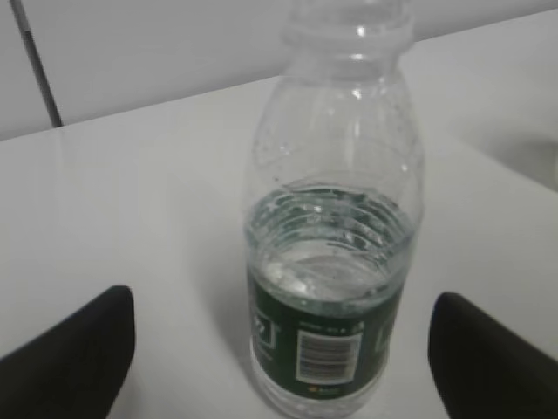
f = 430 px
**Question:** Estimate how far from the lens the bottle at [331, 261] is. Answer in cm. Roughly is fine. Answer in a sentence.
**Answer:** It's roughly 14 cm from the lens.

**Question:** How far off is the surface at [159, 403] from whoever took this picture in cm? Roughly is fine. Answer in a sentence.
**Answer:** It's roughly 19 cm from the lens.

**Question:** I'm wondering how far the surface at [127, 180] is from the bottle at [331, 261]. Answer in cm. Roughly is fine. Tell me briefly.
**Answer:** Straight line: 24 cm.

